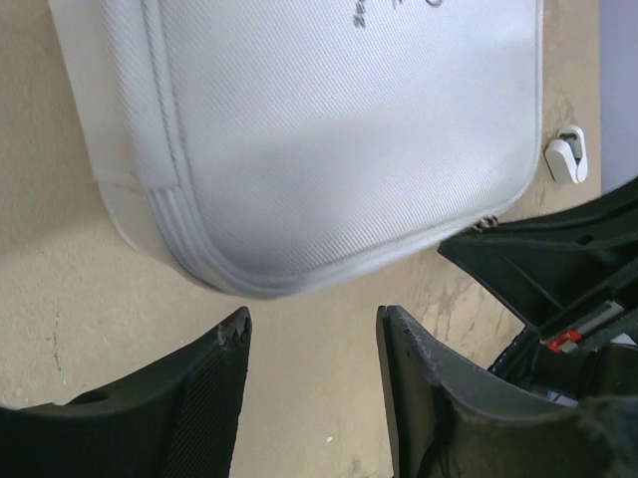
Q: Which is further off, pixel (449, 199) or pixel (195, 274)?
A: Pixel (449, 199)
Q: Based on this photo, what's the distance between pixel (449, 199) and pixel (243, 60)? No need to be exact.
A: Approx. 5 in
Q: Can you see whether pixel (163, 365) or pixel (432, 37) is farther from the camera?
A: Pixel (432, 37)
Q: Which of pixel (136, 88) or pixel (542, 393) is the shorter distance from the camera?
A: Pixel (136, 88)
